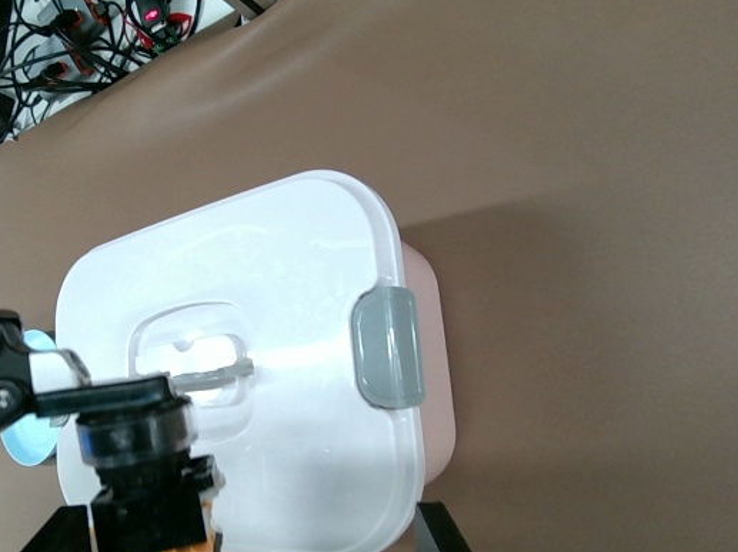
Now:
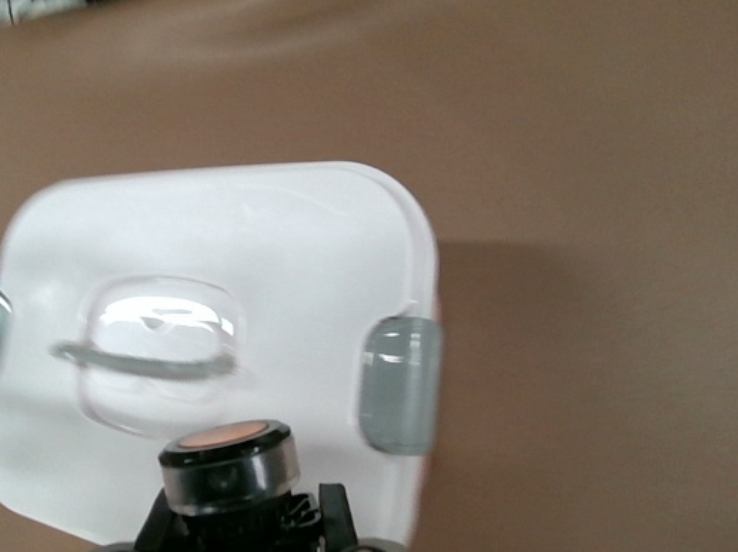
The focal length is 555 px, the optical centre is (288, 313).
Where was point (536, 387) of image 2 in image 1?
[543, 331]
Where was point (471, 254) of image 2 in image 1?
[458, 225]
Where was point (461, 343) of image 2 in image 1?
[467, 307]
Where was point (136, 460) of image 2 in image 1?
hidden
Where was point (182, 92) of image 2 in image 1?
[182, 148]
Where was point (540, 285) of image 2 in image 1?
[525, 237]
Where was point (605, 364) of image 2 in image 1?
[602, 294]
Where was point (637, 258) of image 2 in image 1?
[608, 190]
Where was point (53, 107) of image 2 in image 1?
[81, 189]
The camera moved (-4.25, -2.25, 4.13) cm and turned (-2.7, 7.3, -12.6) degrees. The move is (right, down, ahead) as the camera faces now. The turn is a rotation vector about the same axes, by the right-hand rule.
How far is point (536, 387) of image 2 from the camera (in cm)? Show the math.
Same point in image 1: (543, 331)
Lens distortion: small
Corrected for the turn = (543, 331) rotated by (2.7, -7.3, 12.6) degrees = (455, 350)
Shift in x = 455 − 536 = -81 px
Pixels from centre = 455 − 288 = 167 px
Depth = (focal length × move right − pixels from centre × move ahead) ÷ shift = (555 × (-4.25) − 167 × 4.13) ÷ (-81) = (-2358.75 − 689.71) ÷ (-81) = -3048.46 ÷ (-81) = 37.6 cm
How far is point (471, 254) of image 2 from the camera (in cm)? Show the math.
Same point in image 1: (458, 225)
Lens distortion: small
Corrected for the turn = (458, 225) rotated by (2.7, -7.3, 12.6) degrees = (402, 232)
Shift in x = 402 − 471 = -69 px
Pixels from centre = 402 − 288 = 114 px
Depth = (focal length × move right − pixels from centre × move ahead) ÷ shift = (555 × (-4.25) − 114 × 4.13) ÷ (-69) = (-2358.75 − 470.82) ÷ (-69) = -2829.57 ÷ (-69) = 41.0 cm
